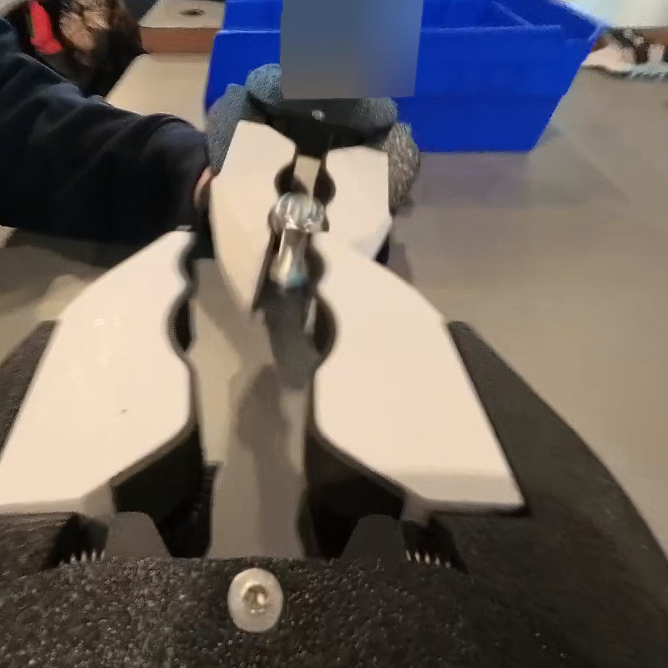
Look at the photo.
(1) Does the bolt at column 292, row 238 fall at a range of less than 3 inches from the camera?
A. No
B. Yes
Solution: A
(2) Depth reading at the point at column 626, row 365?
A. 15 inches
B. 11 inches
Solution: B
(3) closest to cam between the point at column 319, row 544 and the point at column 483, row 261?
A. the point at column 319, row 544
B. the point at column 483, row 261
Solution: A
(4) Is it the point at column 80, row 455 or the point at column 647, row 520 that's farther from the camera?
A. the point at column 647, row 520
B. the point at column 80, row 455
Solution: A
